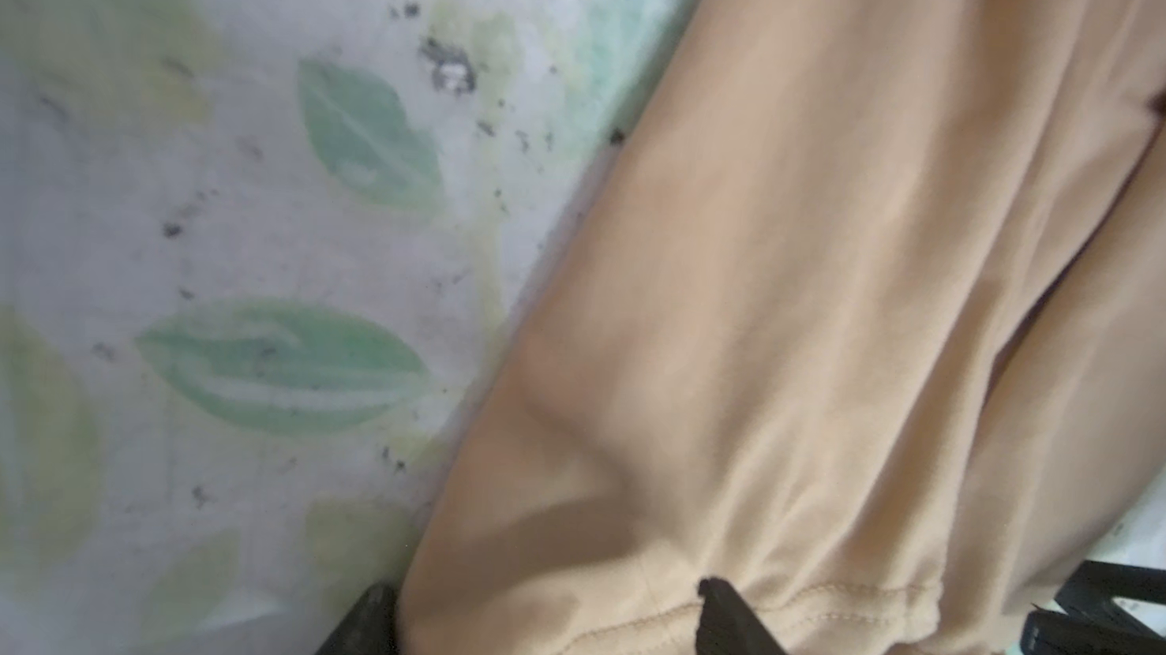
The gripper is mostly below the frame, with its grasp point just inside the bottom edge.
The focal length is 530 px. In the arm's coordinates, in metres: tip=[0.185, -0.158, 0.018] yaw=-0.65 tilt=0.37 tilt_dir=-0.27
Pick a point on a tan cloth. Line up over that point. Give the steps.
Tan cloth: at (882, 335)
Going straight down, the gripper lands at: (546, 619)
Offset right in the image ≈ 0.068 m
Offset up in the image ≈ 0.041 m
Image right, in the arm's axes = (cos(yaw), sin(yaw)) = (cos(-0.65), sin(-0.65)) = (0.796, -0.605)
Image up, in the arm's axes = (-sin(yaw), cos(yaw)) = (0.605, 0.796)
Move = offset right × image right + offset up × image up = 0.068 × (0.796, -0.605) + 0.041 × (0.605, 0.796) = (0.079, -0.009) m
Target = tip + move = (0.185, -0.158) + (0.079, -0.009) = (0.264, -0.167) m
Distance to move = √(0.079² + (-0.009)²) = 0.080 m
Already lined up (within 0.02 m)? 0.080 ≥ 0.02, so no
